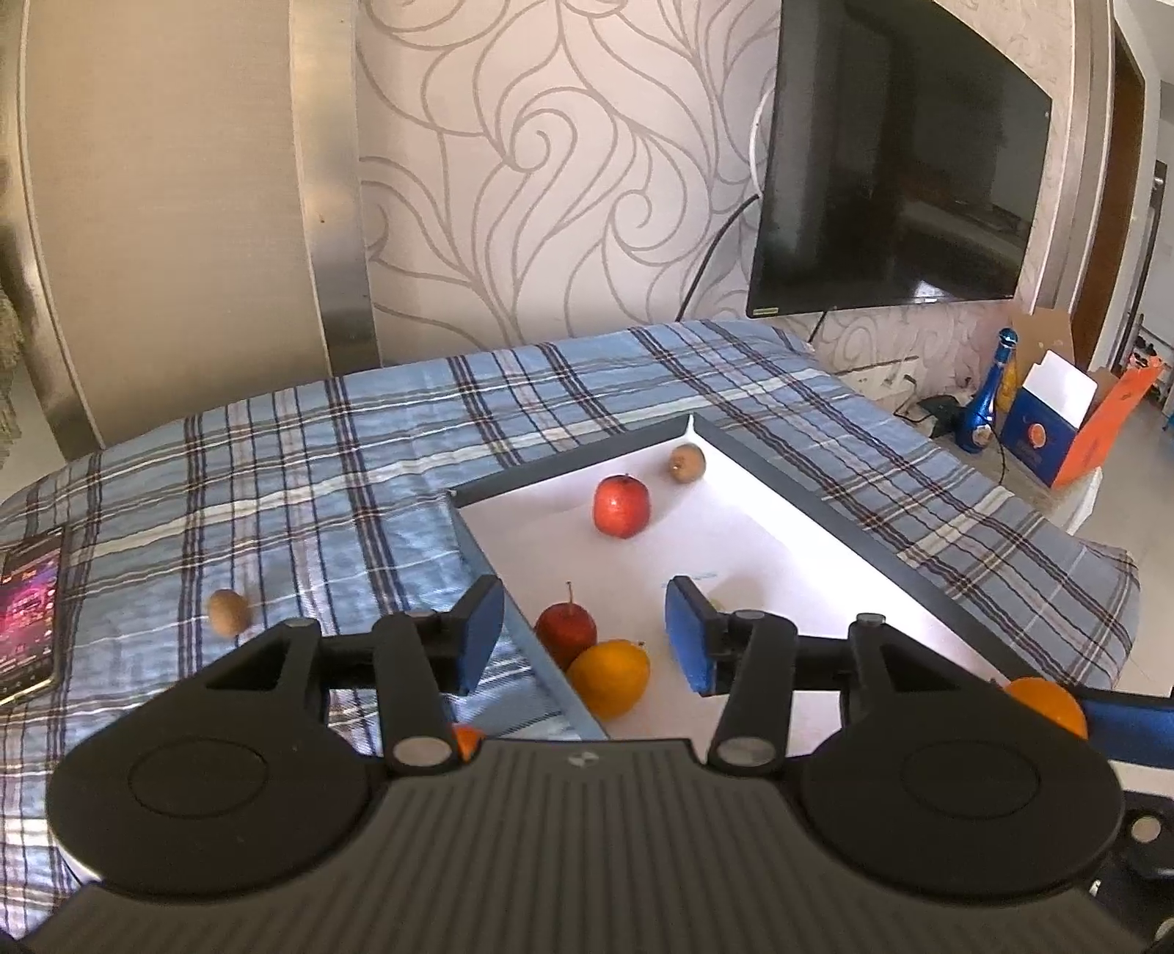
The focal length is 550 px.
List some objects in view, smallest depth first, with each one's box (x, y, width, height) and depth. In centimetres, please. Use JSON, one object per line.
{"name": "orange fruit", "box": [566, 639, 84, 81], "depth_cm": 21.0}
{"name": "red apple", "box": [534, 583, 63, 88], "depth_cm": 22.9}
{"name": "brown longan fruit", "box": [206, 589, 46, 49], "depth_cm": 23.7}
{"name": "red apple", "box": [593, 475, 58, 64], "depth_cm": 30.1}
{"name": "white shallow box", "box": [452, 415, 582, 342], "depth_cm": 32.9}
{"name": "brown longan fruit", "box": [668, 443, 38, 41], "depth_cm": 35.0}
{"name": "black flat-screen television", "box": [747, 0, 304, 316], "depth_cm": 61.5}
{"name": "blue bottle", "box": [955, 328, 63, 126], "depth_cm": 104.5}
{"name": "brown cardboard box", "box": [996, 307, 79, 108], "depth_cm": 105.5}

